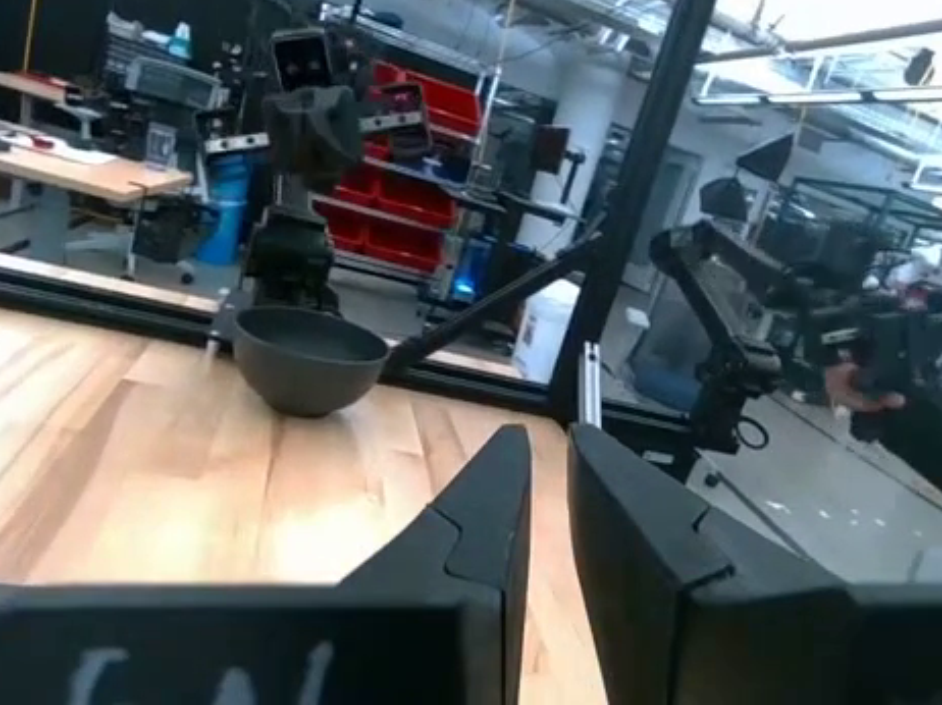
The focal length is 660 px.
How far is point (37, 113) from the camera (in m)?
3.36
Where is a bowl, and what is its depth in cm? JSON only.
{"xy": [312, 375], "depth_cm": 58.8}
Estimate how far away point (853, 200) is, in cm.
454.5
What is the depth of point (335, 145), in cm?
50.0
